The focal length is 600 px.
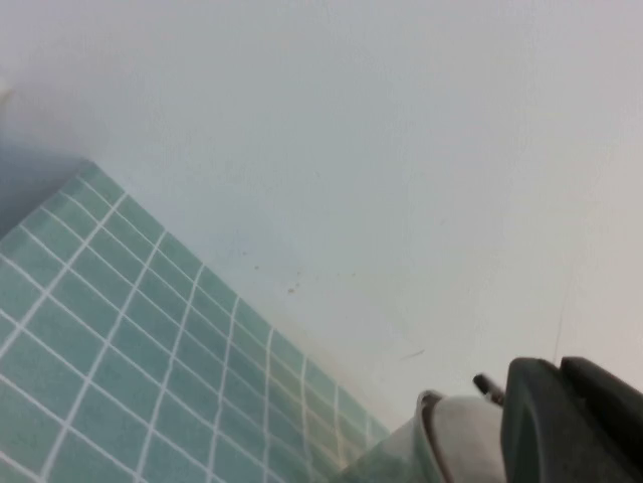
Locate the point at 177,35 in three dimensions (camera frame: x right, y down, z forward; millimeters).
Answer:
(-119, -182, 520)

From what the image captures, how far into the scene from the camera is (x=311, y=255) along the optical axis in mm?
610

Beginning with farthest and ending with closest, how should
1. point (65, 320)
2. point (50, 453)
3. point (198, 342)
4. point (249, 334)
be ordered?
1. point (249, 334)
2. point (198, 342)
3. point (65, 320)
4. point (50, 453)

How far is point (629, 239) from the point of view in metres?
0.615

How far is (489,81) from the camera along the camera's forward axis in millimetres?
544

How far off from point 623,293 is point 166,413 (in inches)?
19.17

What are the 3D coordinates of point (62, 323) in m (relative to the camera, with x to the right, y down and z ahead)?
(-0.160, 0.046, 0.383)

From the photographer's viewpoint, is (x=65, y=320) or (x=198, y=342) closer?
(x=65, y=320)

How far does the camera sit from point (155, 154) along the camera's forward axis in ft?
1.842

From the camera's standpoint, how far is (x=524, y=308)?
2.115 ft

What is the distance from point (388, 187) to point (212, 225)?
0.175 m

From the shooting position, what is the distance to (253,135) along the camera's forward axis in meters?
0.557

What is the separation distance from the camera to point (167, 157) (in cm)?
56.3

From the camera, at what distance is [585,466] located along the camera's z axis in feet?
0.248

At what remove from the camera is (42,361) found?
34.6 centimetres

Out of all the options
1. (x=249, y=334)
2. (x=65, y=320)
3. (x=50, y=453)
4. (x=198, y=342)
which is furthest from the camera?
(x=249, y=334)

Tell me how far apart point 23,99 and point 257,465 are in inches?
14.64

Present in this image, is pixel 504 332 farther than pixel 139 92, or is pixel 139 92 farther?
pixel 504 332

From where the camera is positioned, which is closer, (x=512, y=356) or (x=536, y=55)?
(x=536, y=55)

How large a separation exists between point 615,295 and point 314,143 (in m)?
0.356

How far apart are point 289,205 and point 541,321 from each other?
29.9 centimetres

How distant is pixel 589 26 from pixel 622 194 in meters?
0.166

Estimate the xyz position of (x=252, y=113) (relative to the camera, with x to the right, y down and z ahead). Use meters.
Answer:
(-0.059, -0.123, 0.549)
